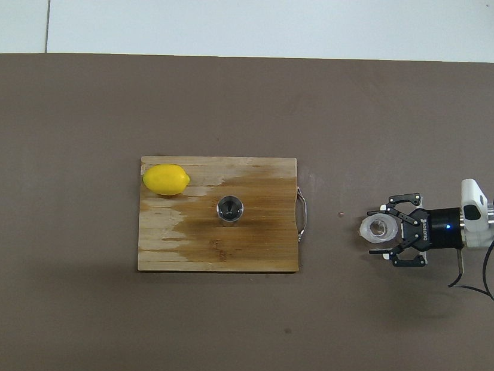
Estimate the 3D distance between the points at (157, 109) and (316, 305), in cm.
54.6
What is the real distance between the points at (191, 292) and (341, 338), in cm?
32.8
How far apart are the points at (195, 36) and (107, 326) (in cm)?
67.0
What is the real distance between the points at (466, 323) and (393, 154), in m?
0.39
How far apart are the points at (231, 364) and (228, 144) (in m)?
0.47
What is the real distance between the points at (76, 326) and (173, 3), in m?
0.76
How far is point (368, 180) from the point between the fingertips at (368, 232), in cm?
11.9
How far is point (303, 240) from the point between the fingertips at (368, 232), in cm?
13.5
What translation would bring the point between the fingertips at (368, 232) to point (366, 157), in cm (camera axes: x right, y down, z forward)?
1.1, -16.3, 4.3
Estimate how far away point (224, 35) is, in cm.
94.4
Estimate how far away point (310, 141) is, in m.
0.90
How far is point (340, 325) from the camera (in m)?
0.85
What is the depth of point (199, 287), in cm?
85.7
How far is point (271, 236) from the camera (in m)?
0.86
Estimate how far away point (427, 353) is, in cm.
85.0
